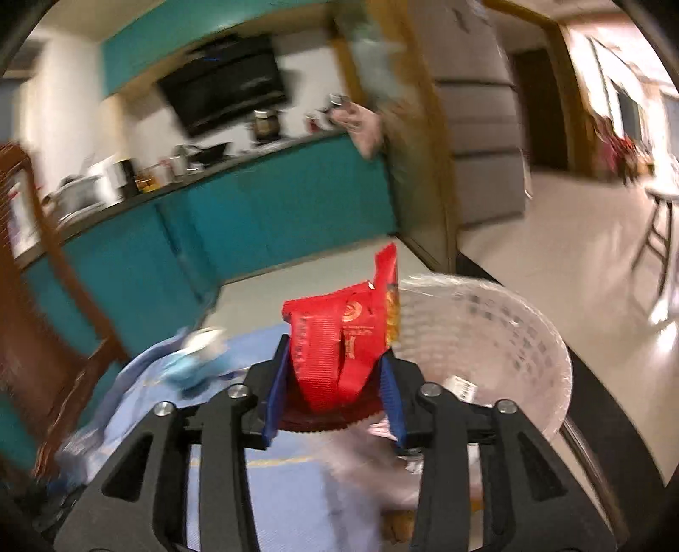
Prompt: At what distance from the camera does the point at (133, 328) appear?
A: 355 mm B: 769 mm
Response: B: 769 mm

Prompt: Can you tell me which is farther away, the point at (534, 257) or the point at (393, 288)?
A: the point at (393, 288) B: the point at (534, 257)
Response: B: the point at (534, 257)

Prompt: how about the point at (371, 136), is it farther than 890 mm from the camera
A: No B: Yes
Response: B: Yes

